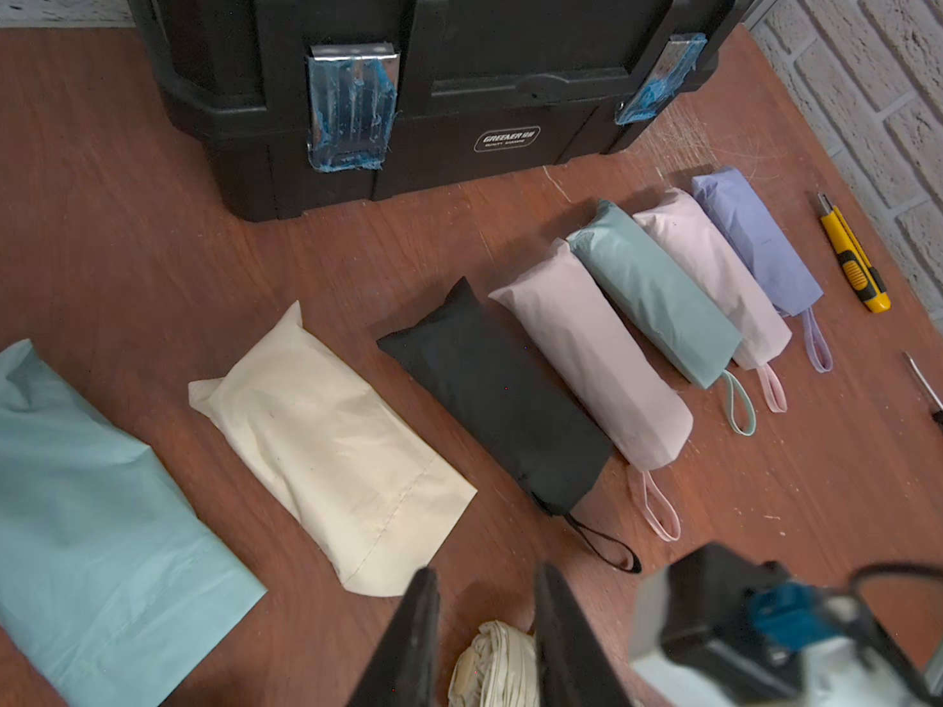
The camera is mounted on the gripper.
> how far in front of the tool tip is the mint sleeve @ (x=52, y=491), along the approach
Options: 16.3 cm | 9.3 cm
9.3 cm
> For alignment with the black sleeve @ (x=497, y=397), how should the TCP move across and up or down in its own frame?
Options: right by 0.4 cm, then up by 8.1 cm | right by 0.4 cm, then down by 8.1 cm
right by 0.4 cm, then down by 8.1 cm
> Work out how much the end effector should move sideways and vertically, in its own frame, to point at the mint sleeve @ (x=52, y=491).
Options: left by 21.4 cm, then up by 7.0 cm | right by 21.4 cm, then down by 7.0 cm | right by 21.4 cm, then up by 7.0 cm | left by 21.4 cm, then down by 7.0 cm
left by 21.4 cm, then down by 7.0 cm
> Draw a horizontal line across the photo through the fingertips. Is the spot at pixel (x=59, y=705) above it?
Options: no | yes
no
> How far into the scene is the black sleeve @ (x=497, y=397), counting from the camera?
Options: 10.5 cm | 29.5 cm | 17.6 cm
29.5 cm
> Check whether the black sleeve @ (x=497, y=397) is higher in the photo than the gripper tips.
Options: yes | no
yes
